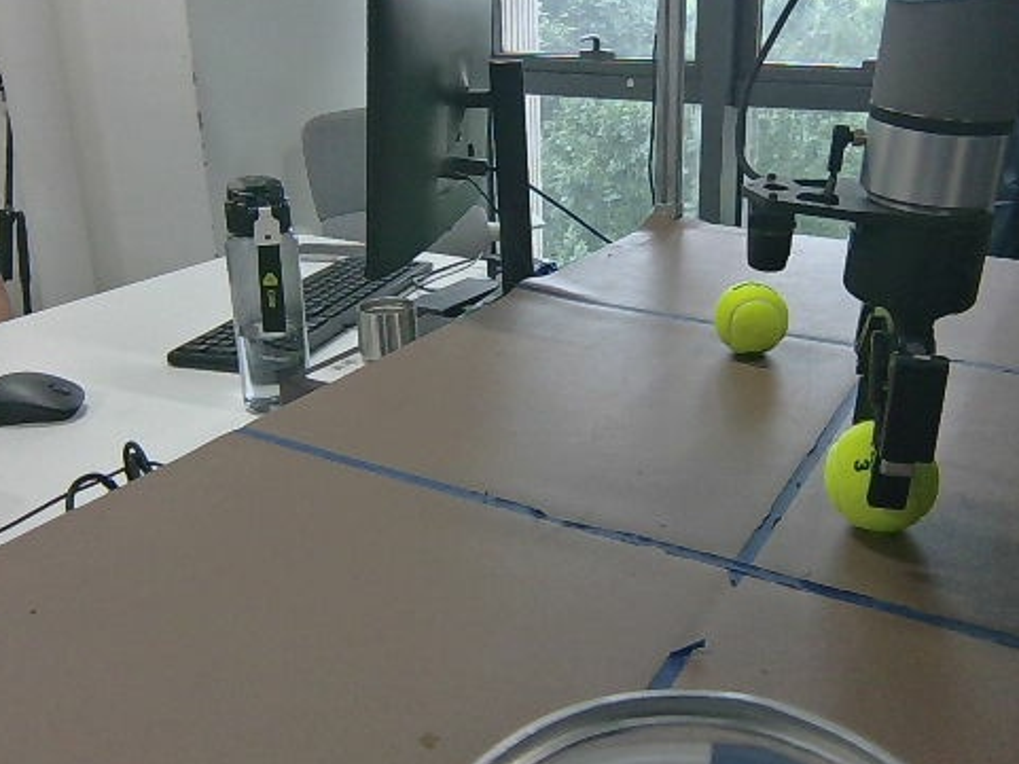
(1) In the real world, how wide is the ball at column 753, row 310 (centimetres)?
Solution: 6.4 centimetres.
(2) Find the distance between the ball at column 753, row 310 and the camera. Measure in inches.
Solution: 34.2 inches.
